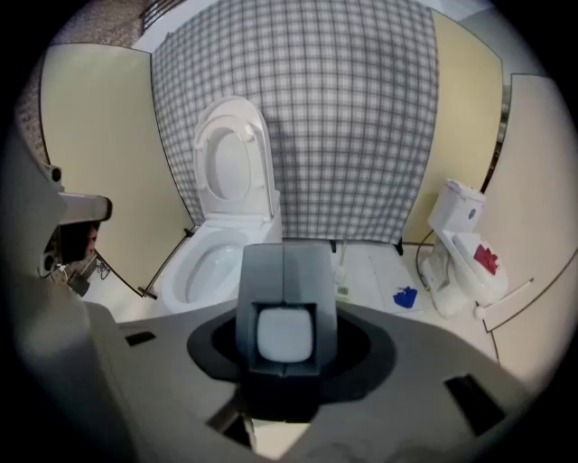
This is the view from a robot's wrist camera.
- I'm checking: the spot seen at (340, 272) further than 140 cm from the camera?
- no
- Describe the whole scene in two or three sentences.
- Two white toilets stand on a pale floor, one on the left with its lid raised and one on the right with a red item resting on it. A grey and white checked fabric hangs behind them between pale yellow panels, and a blue item lies on the floor. Grey parts of the robot or gripper fill the foreground.
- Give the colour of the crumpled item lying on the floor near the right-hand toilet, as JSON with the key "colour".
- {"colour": "blue"}
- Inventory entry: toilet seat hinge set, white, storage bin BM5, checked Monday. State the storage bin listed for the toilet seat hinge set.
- Bin BM5
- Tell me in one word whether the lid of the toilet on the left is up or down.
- Up
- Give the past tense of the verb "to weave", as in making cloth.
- Wove
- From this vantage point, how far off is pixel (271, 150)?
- 68.7 cm
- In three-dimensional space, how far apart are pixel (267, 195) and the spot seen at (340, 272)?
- 61.0 cm
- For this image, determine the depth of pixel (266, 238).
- 57.1 cm
